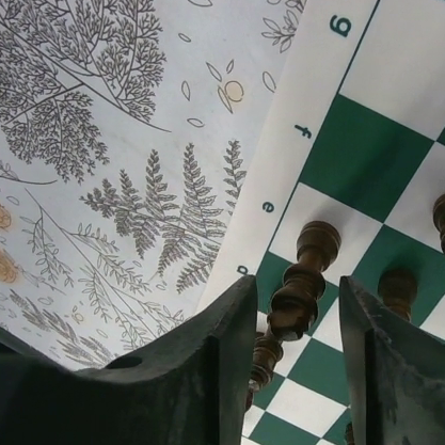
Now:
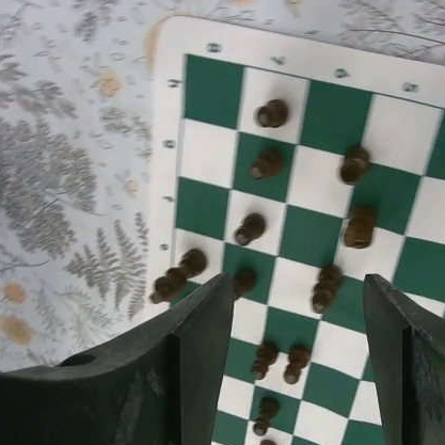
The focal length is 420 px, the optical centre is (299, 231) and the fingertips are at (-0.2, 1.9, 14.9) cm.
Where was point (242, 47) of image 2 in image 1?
out of view
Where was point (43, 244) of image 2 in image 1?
[48, 154]
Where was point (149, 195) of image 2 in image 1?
[264, 116]
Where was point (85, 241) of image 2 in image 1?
[125, 166]
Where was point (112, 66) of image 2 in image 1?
out of view
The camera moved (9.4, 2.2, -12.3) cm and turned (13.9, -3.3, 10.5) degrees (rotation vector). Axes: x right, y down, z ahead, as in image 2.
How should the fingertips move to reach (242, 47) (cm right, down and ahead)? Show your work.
Same point in image 1: out of view, so can't triangulate
Estimated depth ≈ 23.3 cm
Right of the camera = (x - centre x) × depth / focal length = (242 - 299) × 23.3 / 420 = -3.2 cm
Down from the camera = (y - centre y) × depth / focal length = (47 - 231) × 23.3 / 420 = -10.2 cm
Offset = (right, down, depth) - fingertips = (-3.2, -10.2, 23.3) - (-0.2, 1.9, 14.9) = (-3.0, -12.1, 8.4) cm
Between the fingers? no
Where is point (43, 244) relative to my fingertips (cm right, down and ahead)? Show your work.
Same point in image 1: (48, 154)
Lens distortion: small
Without the rotation = (48, 154) rotated by (-13.9, 3.3, -10.5) degrees = (80, 300)
Shift in y = 300 - 244 = 56 px
Pixels from centre = 300 - 231 = 69 px
Depth = (focal length × move down - pixels from centre × move ahead) / shift = (420 × 2.2 - 69 × (-12.3)) / 56 = (924 - (-848.7)) / 56 = 1772.7 / 56 = 31.7 cm
Right of the camera ≈ -19.7 cm
Down from the camera ≈ 1.0 cm
Offset = (right, down, depth) - fingertips = (-19.7, 1.0, 31.7) - (-0.2, 1.9, 14.9) = (-19.5, -0.9, 16.8) cm
Between the fingers? no
